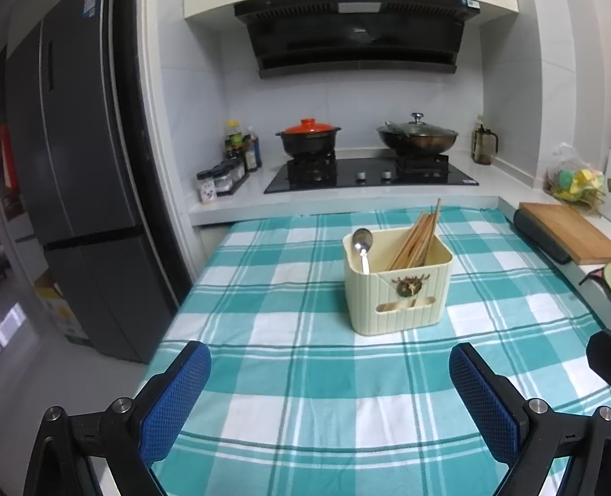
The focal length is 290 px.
- When you look at this picture and think about how far things are from the camera, which would you say is nearer, the metal spoon located at 363,246 or point 379,72? Answer in a sentence.
- Between point 379,72 and the metal spoon located at 363,246, the nearer to the camera turns out to be the metal spoon located at 363,246.
- Judging from the image, how far is point 295,46 from the metal spoon located at 363,246? Answer in a sentence.
- From point 295,46 to the metal spoon located at 363,246 it is 38 inches.
- What distance is there between point 396,96 and point 412,94? Answer in a sentence.
- The segment joining point 396,96 and point 412,94 has a length of 3 inches.
- What's the depth of point 396,96 in this frame? Answer in a sentence.
- The depth of point 396,96 is 45 inches.
- Please tell me the depth of point 238,448 as seen from the camera. Answer in a sentence.
- In camera coordinates, point 238,448 has a depth of 11 inches.
- Point 295,46 — depth? Answer in a sentence.
- Along the camera's viewing axis, point 295,46 is 38 inches out.
- camera to point 449,460 distance pls
Answer in a sentence.
- The photo places point 449,460 at a depth of 9 inches.
- Depth check: is point 412,94 in front of point 116,137 from the camera's point of view? Write 1 for yes and 0 for no.
- 0
